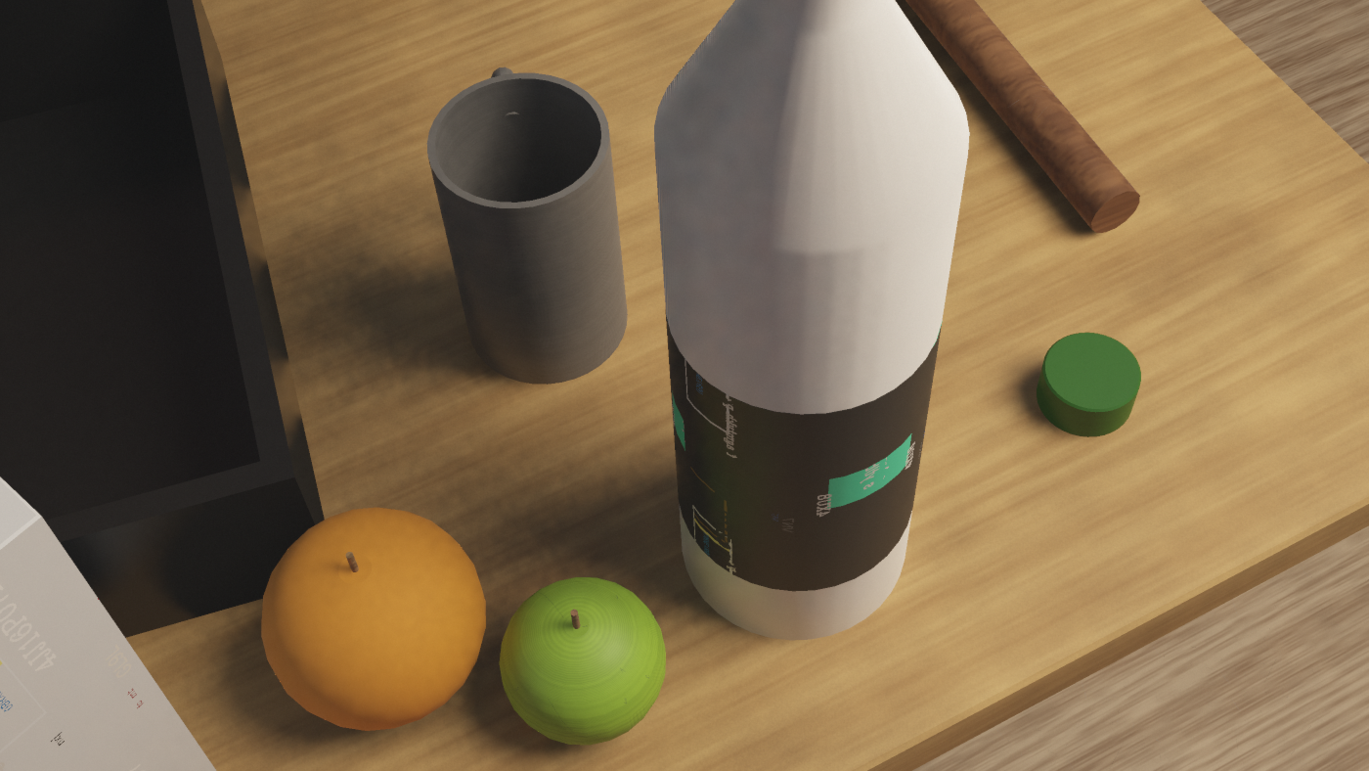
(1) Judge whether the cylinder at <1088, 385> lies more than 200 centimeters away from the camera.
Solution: nope
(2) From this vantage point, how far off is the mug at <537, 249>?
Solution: about 63.8 centimeters
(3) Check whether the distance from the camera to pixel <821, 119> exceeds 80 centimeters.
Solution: nope
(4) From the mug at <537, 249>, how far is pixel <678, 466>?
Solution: about 10.3 centimeters
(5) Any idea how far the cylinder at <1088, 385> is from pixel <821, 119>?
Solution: about 28.5 centimeters
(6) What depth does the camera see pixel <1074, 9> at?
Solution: about 82.7 centimeters
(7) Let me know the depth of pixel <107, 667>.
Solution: about 51.1 centimeters
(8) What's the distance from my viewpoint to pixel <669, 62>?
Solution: about 81.5 centimeters
